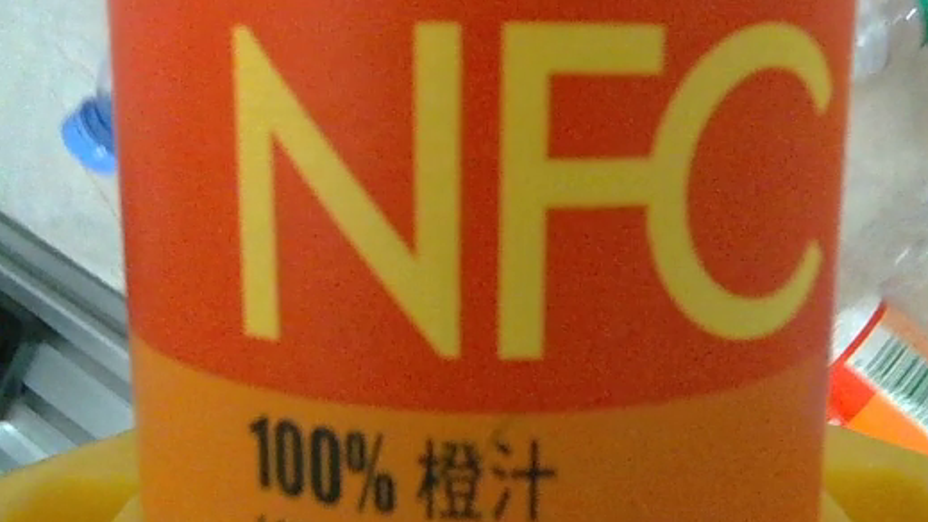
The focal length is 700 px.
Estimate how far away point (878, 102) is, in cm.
24.2
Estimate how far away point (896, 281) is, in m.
0.23
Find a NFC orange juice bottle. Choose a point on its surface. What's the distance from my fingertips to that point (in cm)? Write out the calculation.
Where the fingertips would meet: at (471, 435), depth ≈ 9.3 cm
NFC orange juice bottle: at (481, 59), depth ≈ 4.1 cm
Forward = object depth - fingertip depth = 4.1 - 9.3 = -5.2 cm
Right of the fingertips ≈ 0.0 cm
Down from the fingertips ≈ -4.2 cm
Distance = √(forward² + right² + down²) = √((-5.2)² + 0.0² + (-4.2)²) = 6.7 cm
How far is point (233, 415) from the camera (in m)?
0.05
